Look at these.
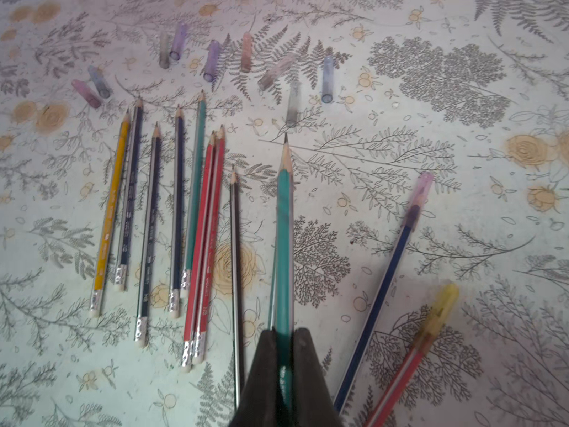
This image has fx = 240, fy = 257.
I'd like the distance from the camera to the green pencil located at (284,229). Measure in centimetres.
Estimated at 9 cm.
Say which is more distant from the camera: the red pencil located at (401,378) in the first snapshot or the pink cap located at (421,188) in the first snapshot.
It would be the pink cap.
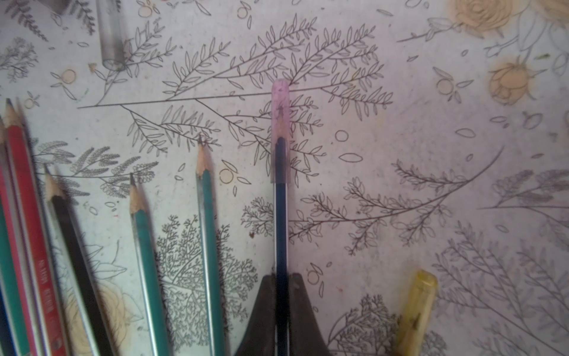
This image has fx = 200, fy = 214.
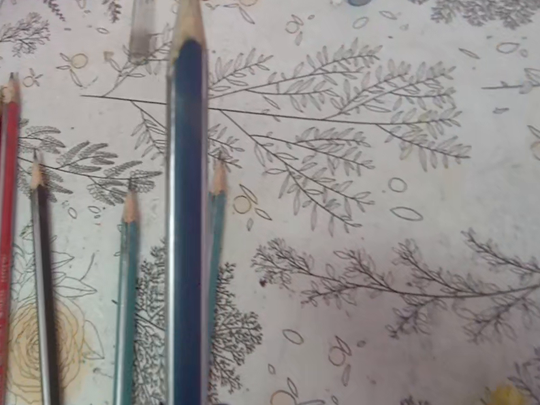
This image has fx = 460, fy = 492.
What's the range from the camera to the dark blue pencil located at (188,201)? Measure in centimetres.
9 cm from the camera.
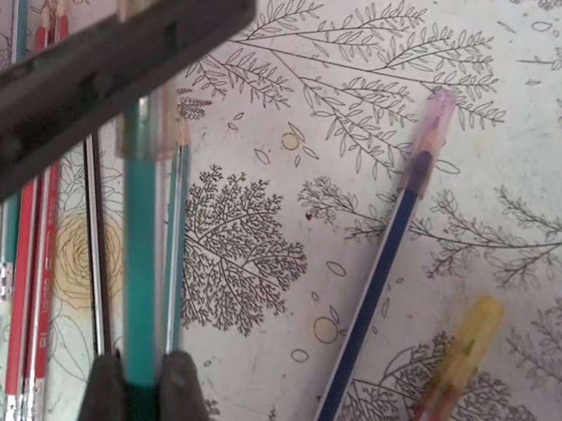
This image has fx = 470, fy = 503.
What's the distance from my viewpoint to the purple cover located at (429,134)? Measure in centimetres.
The depth is 22 cm.
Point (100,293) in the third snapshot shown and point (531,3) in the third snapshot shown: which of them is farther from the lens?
Looks like point (531,3) in the third snapshot shown.
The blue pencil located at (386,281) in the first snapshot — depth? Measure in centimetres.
I'd estimate 17 cm.
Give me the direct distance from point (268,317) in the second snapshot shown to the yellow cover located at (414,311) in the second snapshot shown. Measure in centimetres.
~7 cm
